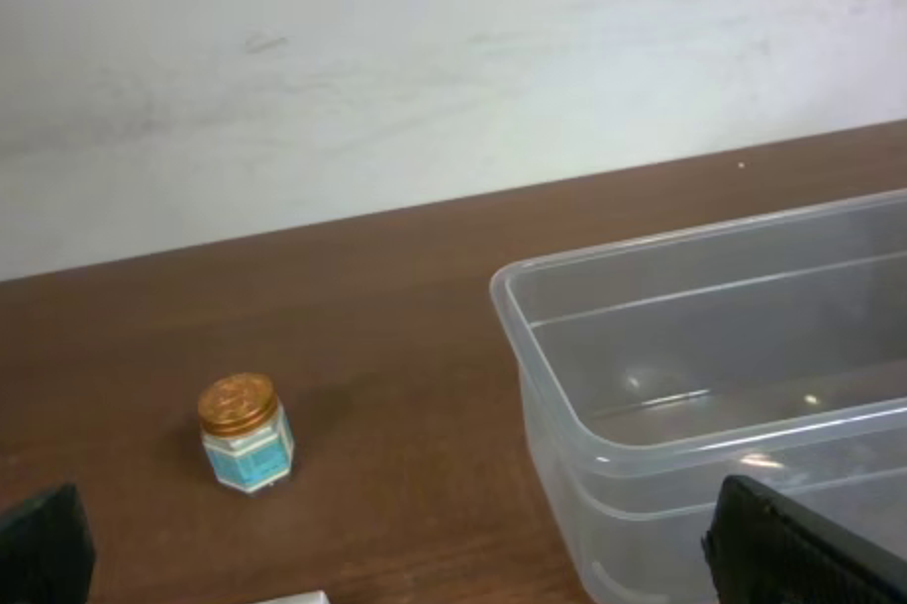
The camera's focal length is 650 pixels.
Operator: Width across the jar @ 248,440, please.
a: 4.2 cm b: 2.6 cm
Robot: a
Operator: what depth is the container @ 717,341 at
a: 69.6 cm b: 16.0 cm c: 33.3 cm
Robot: c
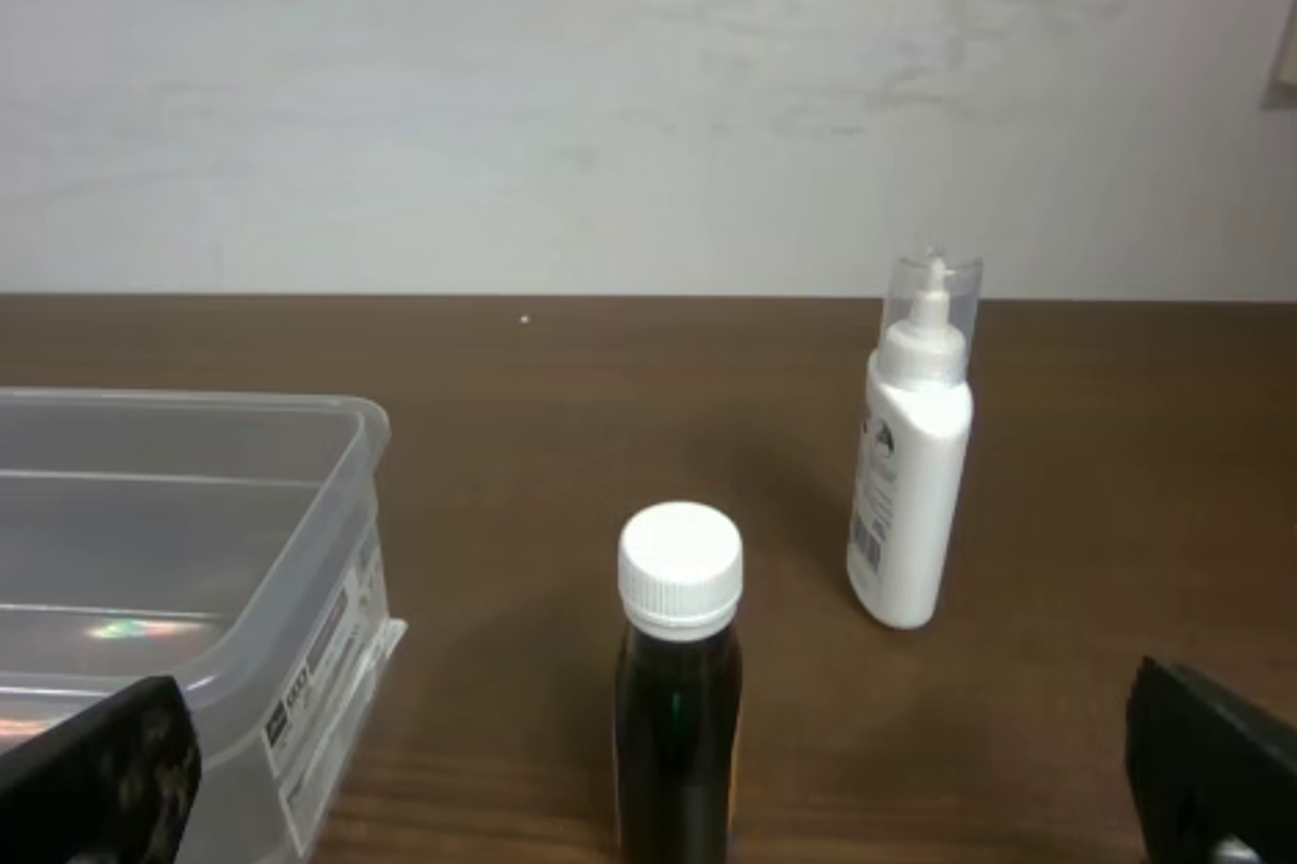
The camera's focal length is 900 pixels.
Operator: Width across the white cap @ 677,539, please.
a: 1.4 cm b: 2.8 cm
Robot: b
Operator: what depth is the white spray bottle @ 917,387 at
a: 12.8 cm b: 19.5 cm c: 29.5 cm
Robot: c
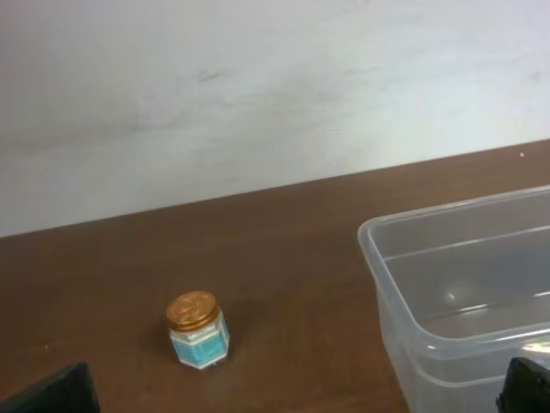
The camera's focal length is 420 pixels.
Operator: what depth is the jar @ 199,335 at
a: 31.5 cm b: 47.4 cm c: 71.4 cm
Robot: a
